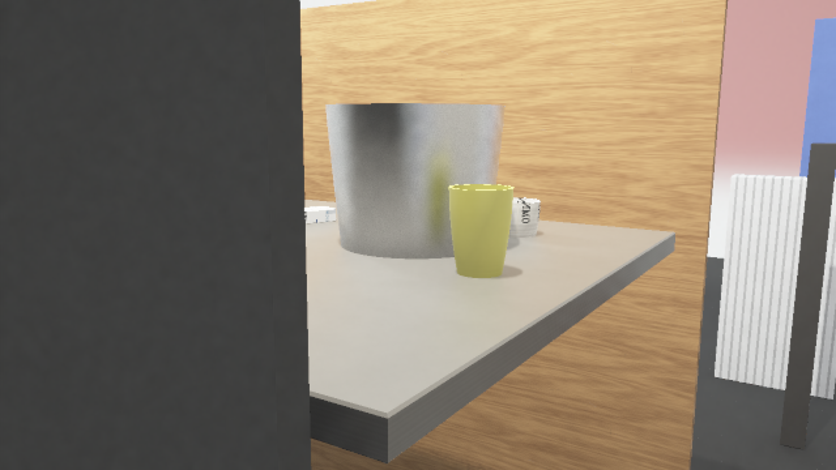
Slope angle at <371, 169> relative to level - 85°
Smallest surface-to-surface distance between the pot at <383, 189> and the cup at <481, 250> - 4 centimeters
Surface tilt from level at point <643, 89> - 90°
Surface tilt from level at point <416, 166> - 85°
